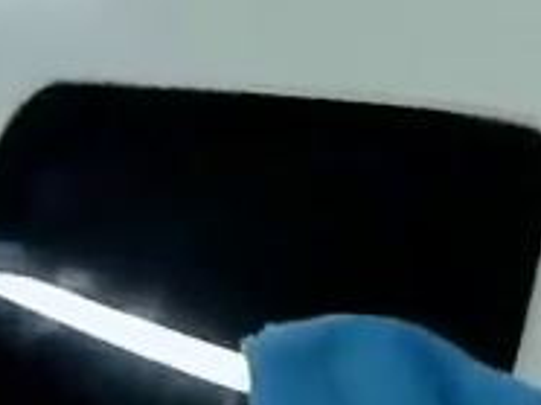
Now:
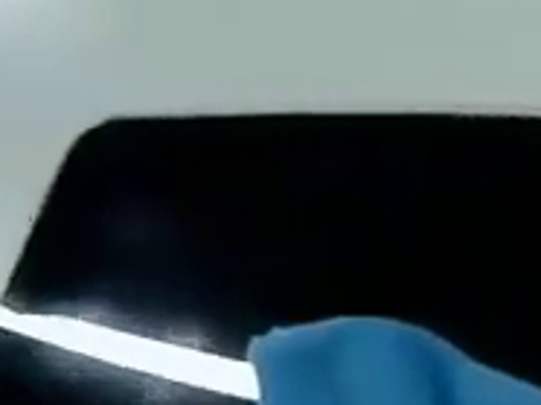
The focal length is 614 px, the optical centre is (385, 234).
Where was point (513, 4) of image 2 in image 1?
[450, 7]
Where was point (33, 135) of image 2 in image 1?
[2, 91]
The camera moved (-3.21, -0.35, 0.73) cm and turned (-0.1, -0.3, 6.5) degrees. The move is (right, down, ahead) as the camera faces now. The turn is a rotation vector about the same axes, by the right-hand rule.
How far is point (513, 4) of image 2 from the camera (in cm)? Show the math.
Match in image 1: (450, 7)
Lens distortion: too large to triangulate
Depth by eye ≈ 21.5 cm
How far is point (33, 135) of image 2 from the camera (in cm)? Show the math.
Match in image 1: (2, 91)
Lens distortion: too large to triangulate
Depth by eye ≈ 24.8 cm
